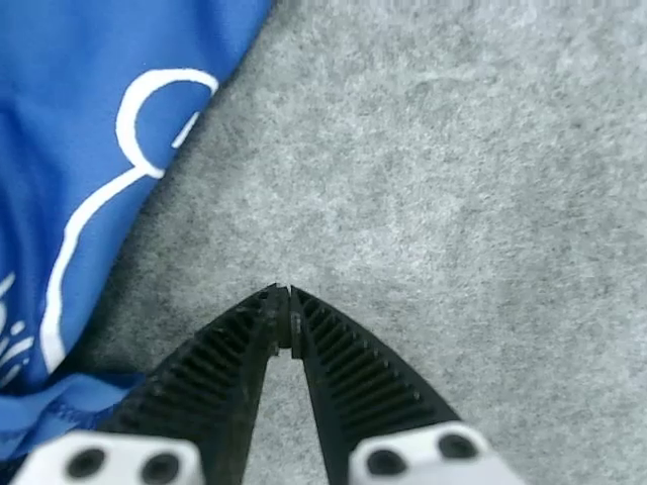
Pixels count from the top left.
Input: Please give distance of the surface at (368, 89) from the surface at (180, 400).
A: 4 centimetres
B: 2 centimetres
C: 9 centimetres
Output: C: 9 centimetres
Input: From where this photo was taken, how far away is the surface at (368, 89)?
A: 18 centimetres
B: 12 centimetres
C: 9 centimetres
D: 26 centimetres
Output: B: 12 centimetres
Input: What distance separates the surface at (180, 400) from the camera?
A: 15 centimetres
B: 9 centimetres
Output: B: 9 centimetres
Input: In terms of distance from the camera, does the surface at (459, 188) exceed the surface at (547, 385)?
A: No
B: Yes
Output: A: No
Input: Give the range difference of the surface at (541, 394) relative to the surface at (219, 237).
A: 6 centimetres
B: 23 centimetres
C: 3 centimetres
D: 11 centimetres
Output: C: 3 centimetres
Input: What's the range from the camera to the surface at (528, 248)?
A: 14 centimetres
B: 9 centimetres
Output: A: 14 centimetres
